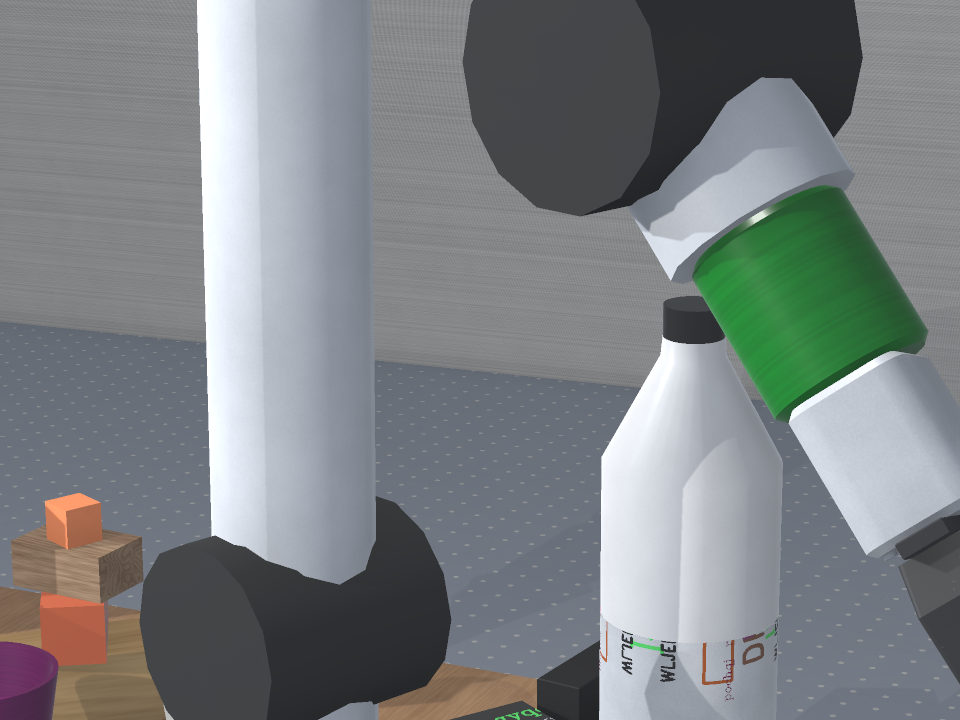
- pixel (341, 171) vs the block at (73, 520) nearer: pixel (341, 171)
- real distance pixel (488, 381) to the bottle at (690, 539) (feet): 11.4
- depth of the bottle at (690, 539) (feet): 4.1
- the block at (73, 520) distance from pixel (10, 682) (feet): 0.3
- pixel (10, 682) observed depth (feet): 4.8
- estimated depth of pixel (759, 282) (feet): 2.9
